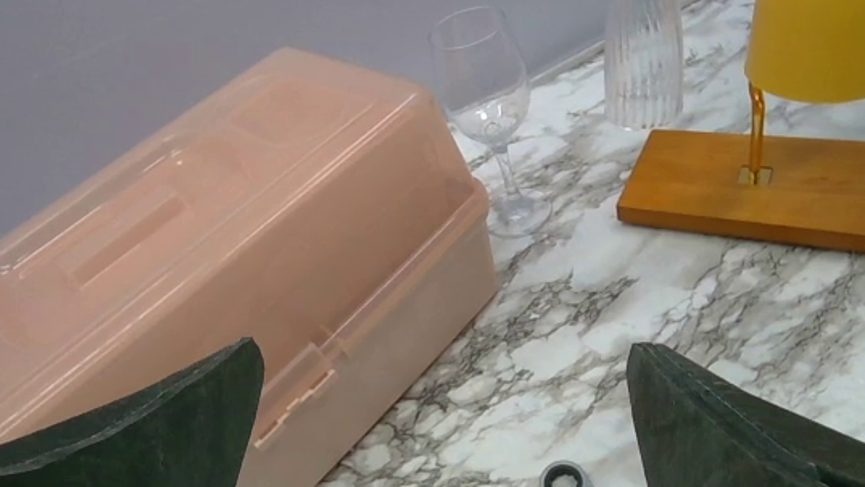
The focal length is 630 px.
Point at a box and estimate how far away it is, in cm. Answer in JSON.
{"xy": [303, 213], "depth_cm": 38.1}
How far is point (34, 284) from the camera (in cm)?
38.2
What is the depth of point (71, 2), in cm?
53.6
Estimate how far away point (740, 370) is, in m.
0.453
